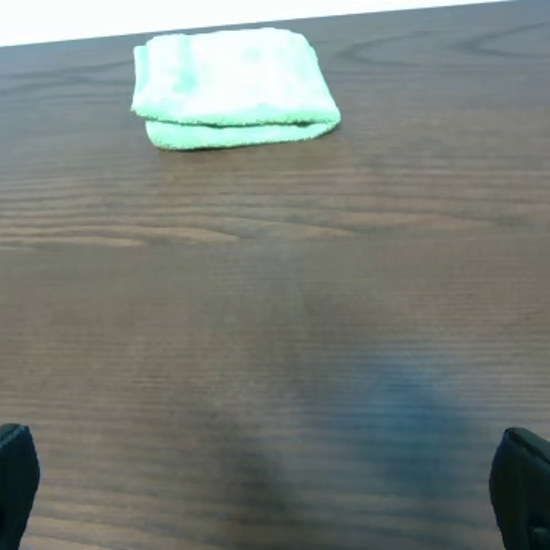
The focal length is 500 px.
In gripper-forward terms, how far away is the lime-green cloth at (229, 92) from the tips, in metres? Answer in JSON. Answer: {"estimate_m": 0.328}
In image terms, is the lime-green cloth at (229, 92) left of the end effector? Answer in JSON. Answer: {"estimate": true}
